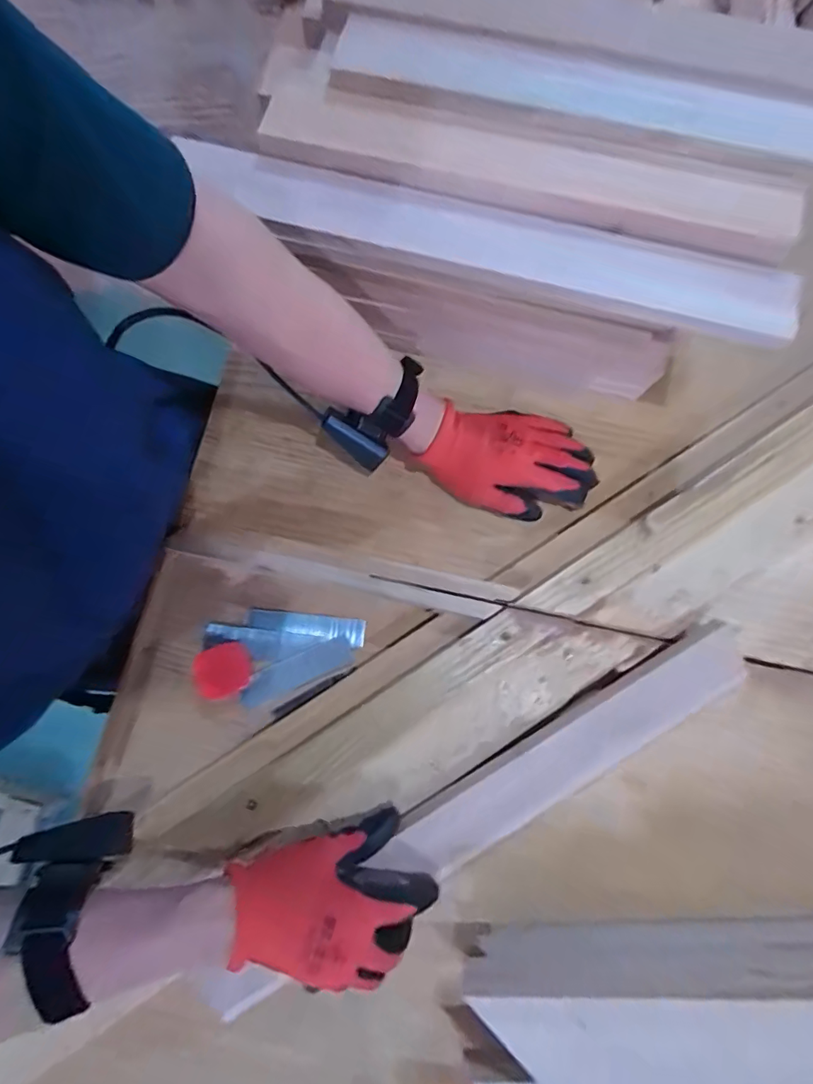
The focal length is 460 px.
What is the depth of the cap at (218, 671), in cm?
44.5
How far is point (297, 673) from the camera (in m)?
0.443
